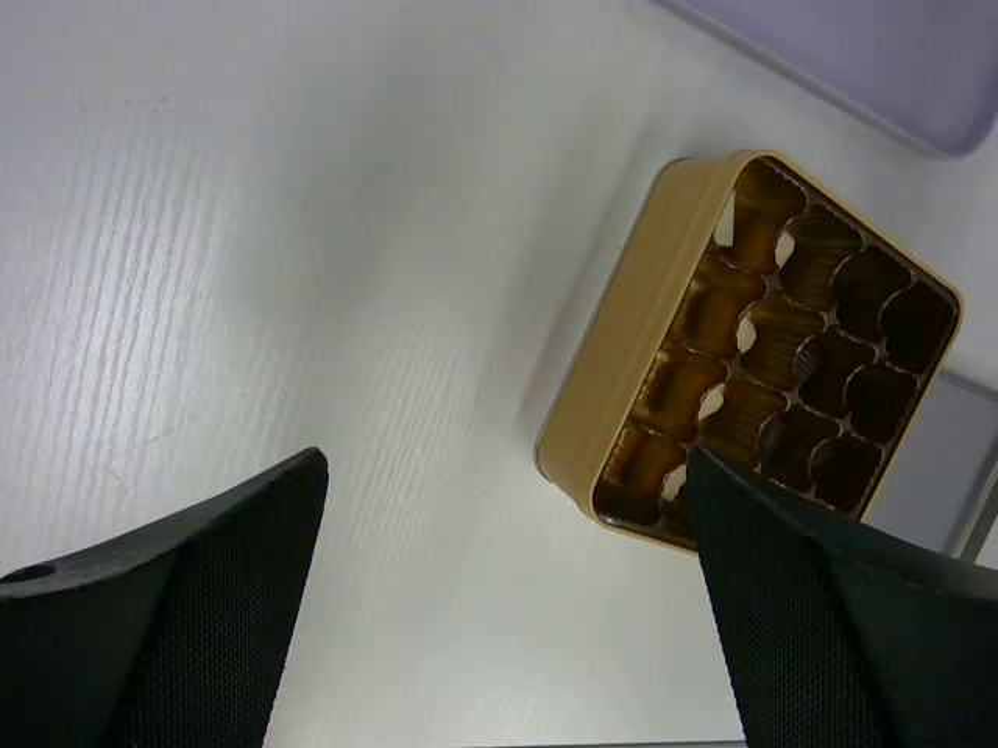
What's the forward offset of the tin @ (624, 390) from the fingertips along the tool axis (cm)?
The tin @ (624, 390) is 8.7 centimeters ahead.
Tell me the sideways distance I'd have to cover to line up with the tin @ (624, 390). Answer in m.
Probably 0.053 meters to the right.
